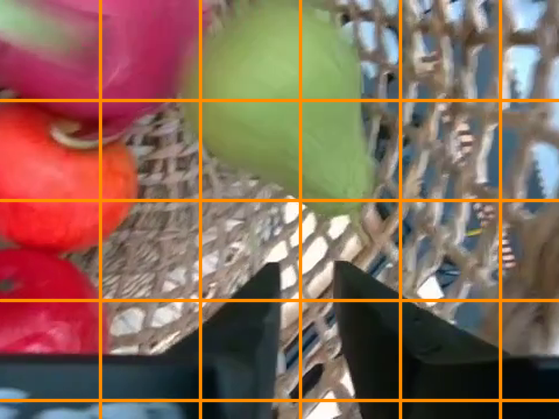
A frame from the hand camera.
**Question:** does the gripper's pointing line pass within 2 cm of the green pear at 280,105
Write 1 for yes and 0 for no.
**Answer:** 0

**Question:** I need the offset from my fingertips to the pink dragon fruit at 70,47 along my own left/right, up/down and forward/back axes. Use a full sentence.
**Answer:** Your fingertips get to the pink dragon fruit at 70,47 if you move the hand 8 cm left, 6 cm up and 5 cm forward.

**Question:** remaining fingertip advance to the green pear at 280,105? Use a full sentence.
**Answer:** Along the tool axis, the green pear at 280,105 sits beyond the tool tip by 5 cm.

